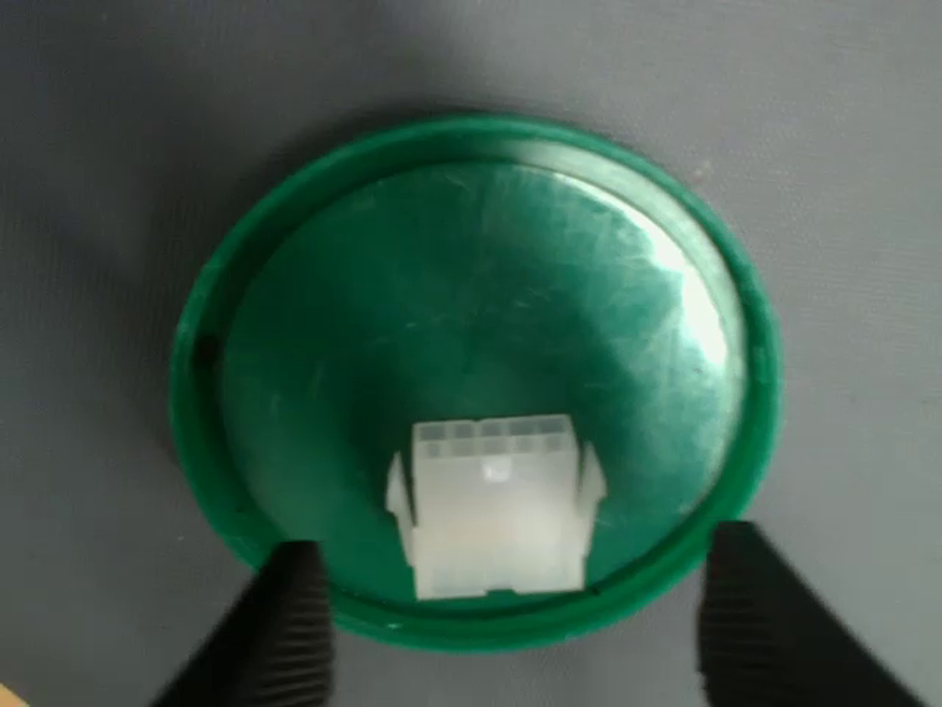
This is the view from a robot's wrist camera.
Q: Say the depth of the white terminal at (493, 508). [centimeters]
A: 12.6cm, roughly.
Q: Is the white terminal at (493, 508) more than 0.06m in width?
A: no
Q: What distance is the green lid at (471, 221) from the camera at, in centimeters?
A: 12.2cm or so.
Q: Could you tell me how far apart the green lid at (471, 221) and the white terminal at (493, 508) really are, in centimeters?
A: 4.0cm or so.
